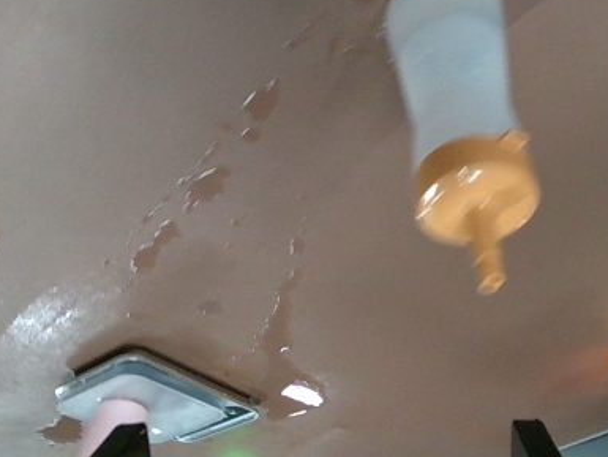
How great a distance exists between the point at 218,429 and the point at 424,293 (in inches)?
13.92

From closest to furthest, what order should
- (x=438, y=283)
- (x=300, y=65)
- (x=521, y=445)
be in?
1. (x=521, y=445)
2. (x=300, y=65)
3. (x=438, y=283)

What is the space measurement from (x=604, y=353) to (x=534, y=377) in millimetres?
91

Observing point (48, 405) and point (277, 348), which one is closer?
point (277, 348)

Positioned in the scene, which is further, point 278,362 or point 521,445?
point 278,362

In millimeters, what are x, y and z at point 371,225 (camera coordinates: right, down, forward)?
(59, -3, 521)

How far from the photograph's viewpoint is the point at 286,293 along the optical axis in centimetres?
60.8

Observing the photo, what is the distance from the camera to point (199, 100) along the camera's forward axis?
1.403ft

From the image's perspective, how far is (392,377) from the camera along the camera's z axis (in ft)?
2.43

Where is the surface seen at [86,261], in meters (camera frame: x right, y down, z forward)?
(-0.196, 0.030, 0.581)

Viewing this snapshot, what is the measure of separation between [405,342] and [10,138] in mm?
430

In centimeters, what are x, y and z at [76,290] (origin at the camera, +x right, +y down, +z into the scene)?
(-21.7, 5.9, 61.8)

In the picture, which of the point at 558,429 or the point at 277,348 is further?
the point at 558,429

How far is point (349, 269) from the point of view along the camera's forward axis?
0.57m

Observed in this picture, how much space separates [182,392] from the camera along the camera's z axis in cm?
70.4

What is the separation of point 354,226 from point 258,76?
0.17 metres

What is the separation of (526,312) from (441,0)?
39.8cm

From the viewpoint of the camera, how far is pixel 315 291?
60.4cm

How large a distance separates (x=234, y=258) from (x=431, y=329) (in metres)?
0.23

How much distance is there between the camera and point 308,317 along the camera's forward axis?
64.2 cm

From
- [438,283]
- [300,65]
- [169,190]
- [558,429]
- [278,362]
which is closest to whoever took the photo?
[300,65]

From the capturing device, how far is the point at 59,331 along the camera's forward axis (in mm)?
683

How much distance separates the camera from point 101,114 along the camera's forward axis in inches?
17.44
